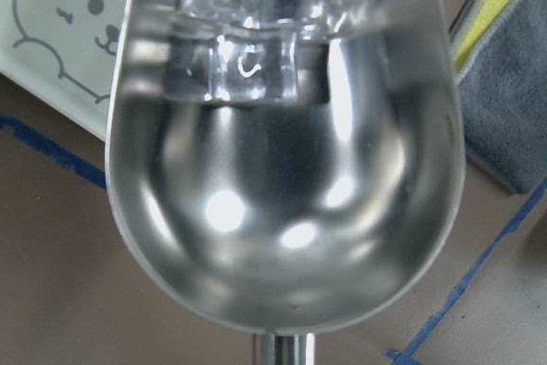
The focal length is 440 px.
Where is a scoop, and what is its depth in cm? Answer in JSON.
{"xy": [285, 209], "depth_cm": 14.6}
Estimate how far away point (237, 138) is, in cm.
15.2
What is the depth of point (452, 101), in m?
0.156
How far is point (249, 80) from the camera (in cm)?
15.6
